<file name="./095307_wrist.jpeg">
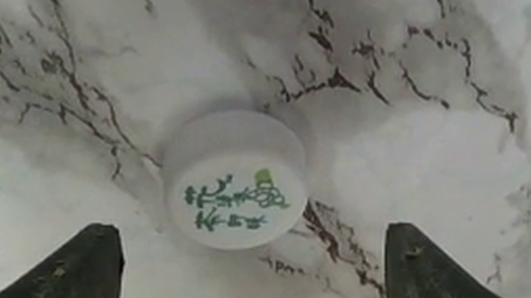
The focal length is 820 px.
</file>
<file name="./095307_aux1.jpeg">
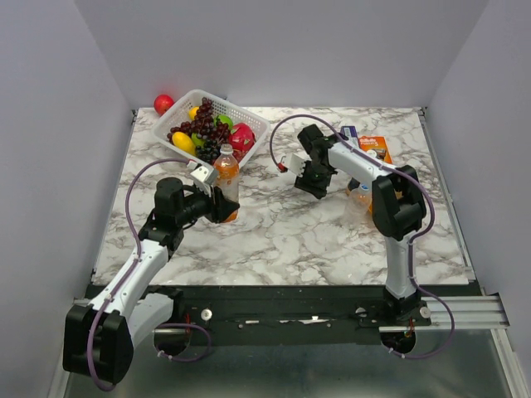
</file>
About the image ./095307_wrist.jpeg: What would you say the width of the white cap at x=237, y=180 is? 28 mm
